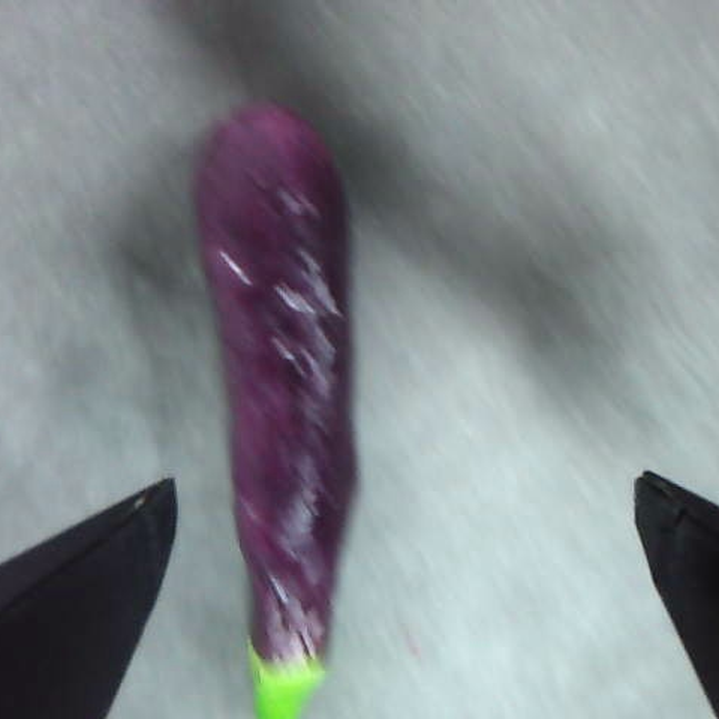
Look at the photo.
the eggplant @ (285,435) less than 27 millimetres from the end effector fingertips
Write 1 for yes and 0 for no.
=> 0
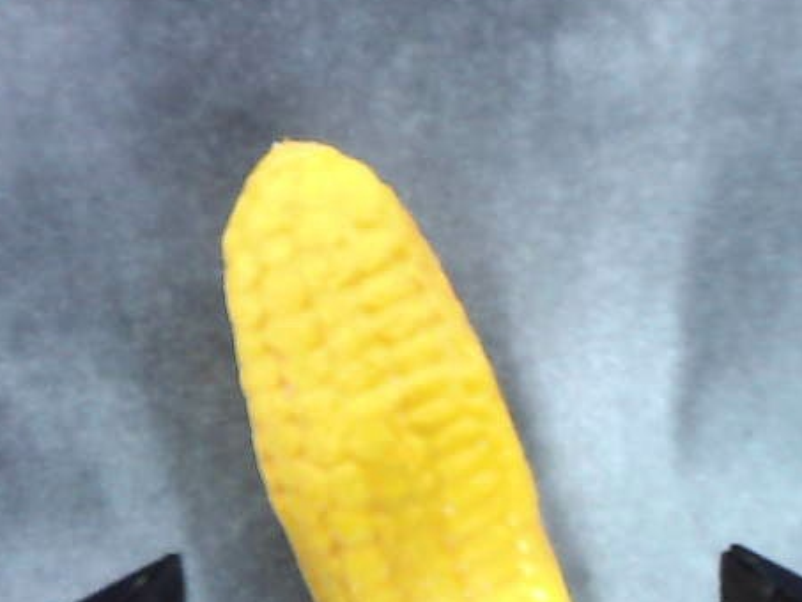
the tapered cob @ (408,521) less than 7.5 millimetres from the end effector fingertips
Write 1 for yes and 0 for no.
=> 0
